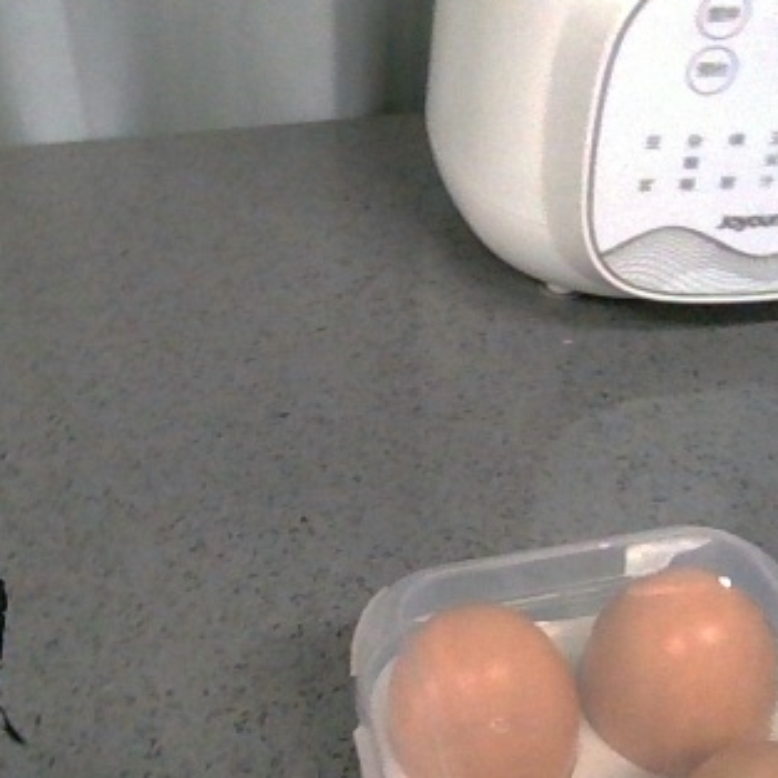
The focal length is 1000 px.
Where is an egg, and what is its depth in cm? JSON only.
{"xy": [679, 657], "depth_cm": 20.3}
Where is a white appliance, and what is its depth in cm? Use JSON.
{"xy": [719, 55], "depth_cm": 34.1}
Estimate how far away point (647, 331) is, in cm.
41.9
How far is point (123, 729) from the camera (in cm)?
25.8
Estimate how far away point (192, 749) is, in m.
0.25
